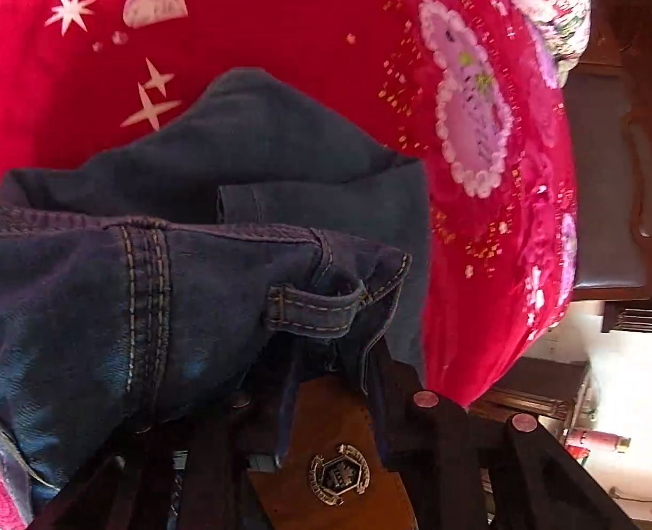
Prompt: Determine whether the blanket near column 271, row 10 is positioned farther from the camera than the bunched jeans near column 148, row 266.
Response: yes

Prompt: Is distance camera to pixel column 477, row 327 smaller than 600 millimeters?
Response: yes

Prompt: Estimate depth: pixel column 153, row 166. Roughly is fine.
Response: 101 millimeters

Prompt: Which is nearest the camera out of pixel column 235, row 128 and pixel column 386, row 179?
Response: pixel column 235, row 128

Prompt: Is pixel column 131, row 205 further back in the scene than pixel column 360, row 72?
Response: no

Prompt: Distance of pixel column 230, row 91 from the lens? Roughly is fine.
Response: 116 millimeters

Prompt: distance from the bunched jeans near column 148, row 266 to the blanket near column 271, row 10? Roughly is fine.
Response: 154 millimeters

